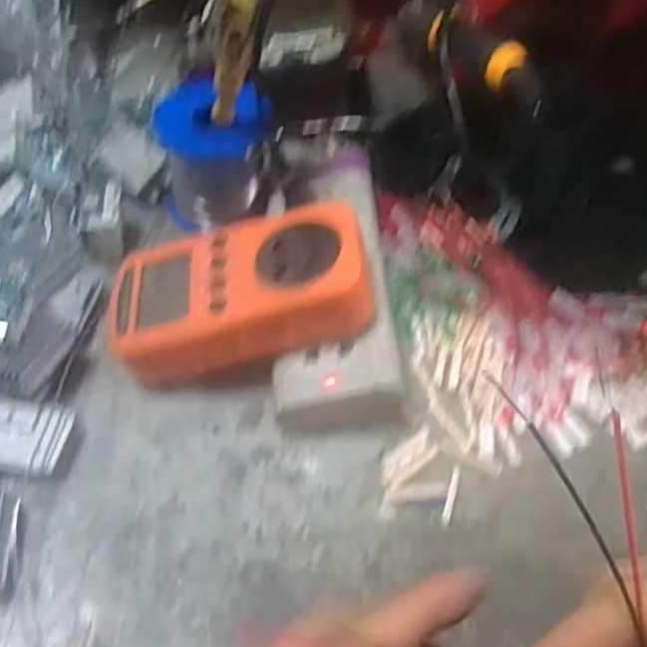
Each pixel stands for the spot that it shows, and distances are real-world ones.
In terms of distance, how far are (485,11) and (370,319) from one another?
241 millimetres

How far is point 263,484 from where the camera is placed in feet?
1.05

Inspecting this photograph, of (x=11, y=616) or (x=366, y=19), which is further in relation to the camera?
(x=366, y=19)

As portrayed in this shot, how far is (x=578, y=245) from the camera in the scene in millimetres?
406

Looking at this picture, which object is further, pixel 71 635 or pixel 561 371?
pixel 561 371

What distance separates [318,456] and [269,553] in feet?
0.18

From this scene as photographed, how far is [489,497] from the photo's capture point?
1.045 ft

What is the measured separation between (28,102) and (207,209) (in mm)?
135

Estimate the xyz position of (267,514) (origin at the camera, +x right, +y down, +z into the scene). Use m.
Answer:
(-0.026, 0.089, 0.310)

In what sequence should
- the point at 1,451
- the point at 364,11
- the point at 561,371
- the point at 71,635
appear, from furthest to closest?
the point at 364,11 → the point at 561,371 → the point at 1,451 → the point at 71,635

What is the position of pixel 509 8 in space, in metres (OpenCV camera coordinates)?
(0.117, -0.198, 0.461)

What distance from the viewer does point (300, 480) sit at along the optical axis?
323 mm

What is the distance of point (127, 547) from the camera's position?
0.30 m

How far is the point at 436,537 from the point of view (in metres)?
0.31

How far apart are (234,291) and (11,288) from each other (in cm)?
11.2

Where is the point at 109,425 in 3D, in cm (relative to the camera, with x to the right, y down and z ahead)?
(-10.9, 5.2, 33.8)

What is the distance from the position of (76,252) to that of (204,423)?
0.13 meters

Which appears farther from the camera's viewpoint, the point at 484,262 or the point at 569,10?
the point at 569,10

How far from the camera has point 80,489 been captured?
0.31 meters

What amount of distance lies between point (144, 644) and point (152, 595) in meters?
0.02

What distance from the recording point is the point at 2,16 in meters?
0.42

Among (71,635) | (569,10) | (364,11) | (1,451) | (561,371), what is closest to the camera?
(71,635)

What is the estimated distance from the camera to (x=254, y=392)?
353mm
